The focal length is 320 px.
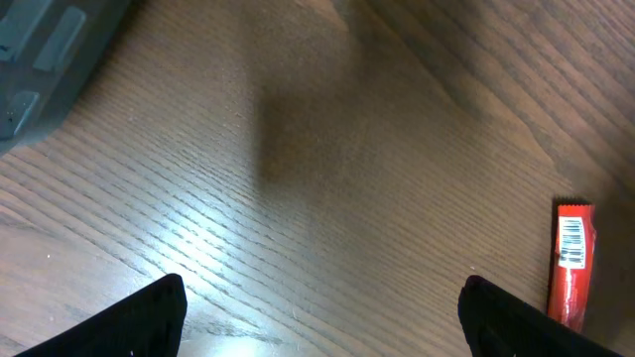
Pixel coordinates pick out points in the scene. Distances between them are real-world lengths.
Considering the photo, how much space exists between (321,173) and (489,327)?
0.13m

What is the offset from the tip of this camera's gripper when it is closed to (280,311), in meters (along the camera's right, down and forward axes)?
(-0.024, 0.049, 0.106)

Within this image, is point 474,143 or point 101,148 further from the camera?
point 474,143

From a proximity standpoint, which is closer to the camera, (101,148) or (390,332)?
(101,148)

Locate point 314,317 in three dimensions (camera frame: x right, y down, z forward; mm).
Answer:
(-4, 88, 204)

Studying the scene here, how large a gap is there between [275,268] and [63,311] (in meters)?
0.12

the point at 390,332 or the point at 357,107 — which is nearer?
the point at 357,107

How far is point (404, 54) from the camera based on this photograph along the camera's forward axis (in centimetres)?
19.1

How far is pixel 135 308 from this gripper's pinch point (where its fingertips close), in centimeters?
4.7

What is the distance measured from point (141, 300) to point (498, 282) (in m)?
0.22

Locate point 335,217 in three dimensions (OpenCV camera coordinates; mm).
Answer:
(10, 24, 198)

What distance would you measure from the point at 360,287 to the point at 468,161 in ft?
0.35

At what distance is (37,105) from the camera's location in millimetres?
131

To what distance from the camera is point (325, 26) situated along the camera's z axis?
18.3 centimetres

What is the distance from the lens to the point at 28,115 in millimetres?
128

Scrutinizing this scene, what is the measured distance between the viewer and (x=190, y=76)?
0.18 m

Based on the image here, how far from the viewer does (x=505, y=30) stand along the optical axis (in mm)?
197

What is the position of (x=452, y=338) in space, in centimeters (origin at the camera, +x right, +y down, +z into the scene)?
(9.1, 10.9, 21.8)

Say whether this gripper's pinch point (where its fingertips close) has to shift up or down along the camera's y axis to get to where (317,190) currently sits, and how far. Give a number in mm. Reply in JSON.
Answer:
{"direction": "up", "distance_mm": 27}

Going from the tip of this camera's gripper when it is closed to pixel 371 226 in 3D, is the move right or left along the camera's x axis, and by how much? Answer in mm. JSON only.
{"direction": "right", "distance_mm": 33}

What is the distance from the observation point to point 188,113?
180mm

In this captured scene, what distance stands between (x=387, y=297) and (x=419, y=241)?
42mm

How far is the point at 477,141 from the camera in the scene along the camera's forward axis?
20.3 centimetres

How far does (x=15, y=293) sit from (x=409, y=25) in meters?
0.27

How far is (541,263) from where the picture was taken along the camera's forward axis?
219mm
